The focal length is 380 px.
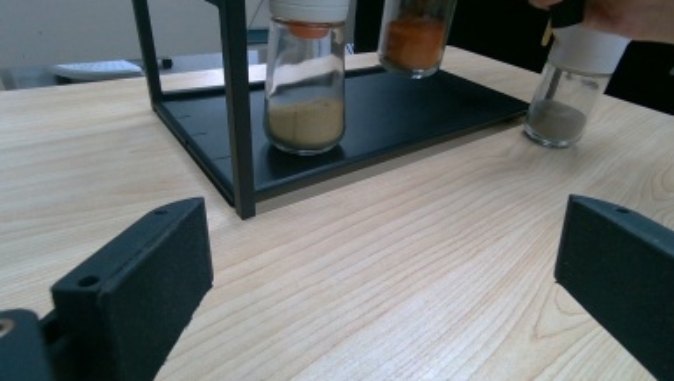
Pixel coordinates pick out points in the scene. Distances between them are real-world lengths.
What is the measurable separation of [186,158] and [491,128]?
343mm

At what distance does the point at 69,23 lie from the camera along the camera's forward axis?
126.1 cm

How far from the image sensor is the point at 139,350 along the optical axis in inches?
2.62

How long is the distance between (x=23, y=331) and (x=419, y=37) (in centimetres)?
34.9

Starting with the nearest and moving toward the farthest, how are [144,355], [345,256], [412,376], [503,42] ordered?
[144,355]
[412,376]
[345,256]
[503,42]

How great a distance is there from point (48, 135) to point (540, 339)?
416mm

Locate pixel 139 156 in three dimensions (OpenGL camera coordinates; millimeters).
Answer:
(-169, 29, -327)

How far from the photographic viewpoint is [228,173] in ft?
0.96

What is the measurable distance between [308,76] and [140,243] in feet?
0.78

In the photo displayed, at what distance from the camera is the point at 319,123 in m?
0.31

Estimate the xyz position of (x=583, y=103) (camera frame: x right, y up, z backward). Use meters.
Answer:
(0.257, 0.090, -0.389)

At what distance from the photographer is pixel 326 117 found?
31.1 centimetres

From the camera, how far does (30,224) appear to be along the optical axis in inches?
9.66

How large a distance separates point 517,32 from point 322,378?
3.311ft

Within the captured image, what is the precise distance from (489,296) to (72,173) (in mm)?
314

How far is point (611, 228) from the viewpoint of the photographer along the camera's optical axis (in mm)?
79

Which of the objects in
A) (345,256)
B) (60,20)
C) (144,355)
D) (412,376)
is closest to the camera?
(144,355)

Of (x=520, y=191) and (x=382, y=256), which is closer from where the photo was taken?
(x=382, y=256)

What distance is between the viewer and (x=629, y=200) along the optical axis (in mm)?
339

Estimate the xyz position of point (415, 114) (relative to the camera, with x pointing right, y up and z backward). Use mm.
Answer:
(91, 88, -435)

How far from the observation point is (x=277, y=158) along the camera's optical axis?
1.058 feet

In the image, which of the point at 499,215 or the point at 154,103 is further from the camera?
the point at 154,103

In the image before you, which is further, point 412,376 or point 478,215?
point 478,215
